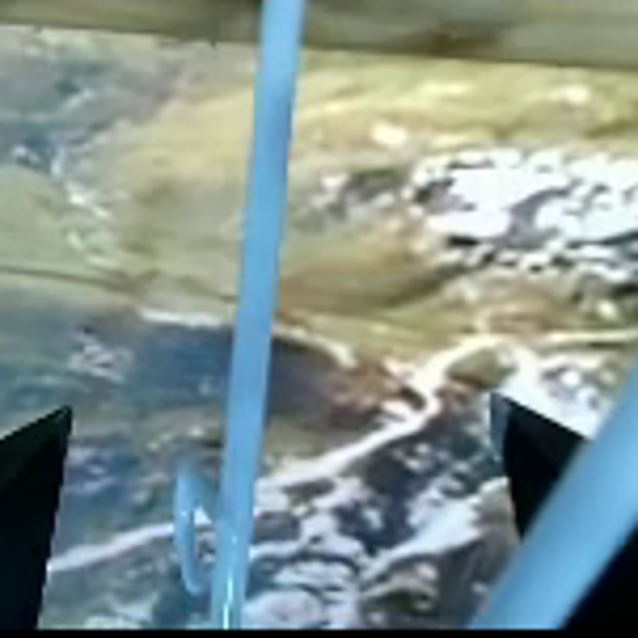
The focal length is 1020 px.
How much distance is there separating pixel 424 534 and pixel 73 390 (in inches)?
2.94

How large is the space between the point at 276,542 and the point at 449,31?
0.332 ft

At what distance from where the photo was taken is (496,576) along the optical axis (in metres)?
0.190

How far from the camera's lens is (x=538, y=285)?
0.177 meters

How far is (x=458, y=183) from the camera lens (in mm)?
176

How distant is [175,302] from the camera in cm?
19.4

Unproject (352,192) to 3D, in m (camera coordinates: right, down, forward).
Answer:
(0.006, -0.023, 0.181)

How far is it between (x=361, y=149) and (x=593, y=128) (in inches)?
1.54

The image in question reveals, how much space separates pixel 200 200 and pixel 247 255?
0.013 meters

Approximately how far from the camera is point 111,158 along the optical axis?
19.1 centimetres

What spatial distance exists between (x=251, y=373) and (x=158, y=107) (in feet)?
0.174

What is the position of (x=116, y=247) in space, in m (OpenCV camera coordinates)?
(-0.039, -0.014, 0.194)

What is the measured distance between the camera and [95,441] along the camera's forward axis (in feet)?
0.672

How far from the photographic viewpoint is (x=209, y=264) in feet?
0.625

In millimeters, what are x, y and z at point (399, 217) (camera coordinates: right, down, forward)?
(14, -18, 180)

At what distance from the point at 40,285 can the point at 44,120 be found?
33mm

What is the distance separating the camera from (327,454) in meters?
0.193

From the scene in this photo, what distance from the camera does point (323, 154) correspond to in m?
0.181
